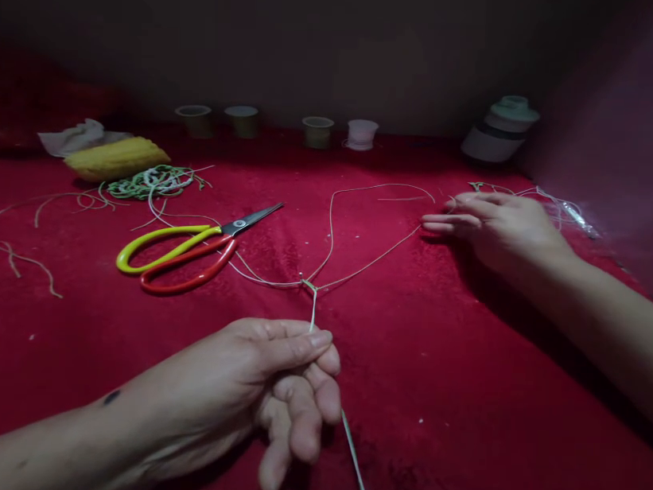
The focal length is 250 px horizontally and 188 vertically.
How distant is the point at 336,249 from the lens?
0.847ft

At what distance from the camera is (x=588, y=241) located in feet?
0.90

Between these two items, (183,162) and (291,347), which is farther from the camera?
(183,162)

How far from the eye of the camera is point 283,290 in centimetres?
22.9

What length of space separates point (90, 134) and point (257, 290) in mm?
378

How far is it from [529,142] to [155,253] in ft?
1.72

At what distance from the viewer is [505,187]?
341 mm

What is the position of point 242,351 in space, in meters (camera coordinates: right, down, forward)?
(-0.044, 0.074, 0.142)

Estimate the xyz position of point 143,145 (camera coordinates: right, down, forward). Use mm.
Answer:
(-213, -157, 303)

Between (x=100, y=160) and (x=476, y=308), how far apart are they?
0.44m

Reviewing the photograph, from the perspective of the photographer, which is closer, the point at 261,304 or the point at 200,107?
the point at 261,304

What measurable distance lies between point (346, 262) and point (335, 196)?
12.3 cm

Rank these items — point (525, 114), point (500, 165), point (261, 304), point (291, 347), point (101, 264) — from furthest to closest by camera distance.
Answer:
point (500, 165) → point (525, 114) → point (101, 264) → point (261, 304) → point (291, 347)

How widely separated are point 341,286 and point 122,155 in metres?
0.32

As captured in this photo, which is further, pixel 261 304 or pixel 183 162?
pixel 183 162

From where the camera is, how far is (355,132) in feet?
1.24

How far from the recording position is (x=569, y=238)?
274mm

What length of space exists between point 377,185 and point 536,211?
0.612 feet

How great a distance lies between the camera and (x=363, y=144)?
0.39m

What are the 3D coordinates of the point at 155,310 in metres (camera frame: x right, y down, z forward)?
(-0.132, 0.067, 0.213)

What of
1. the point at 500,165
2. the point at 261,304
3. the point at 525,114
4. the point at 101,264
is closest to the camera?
the point at 261,304

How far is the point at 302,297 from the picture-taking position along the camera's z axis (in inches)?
8.74

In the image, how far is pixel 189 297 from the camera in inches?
8.76
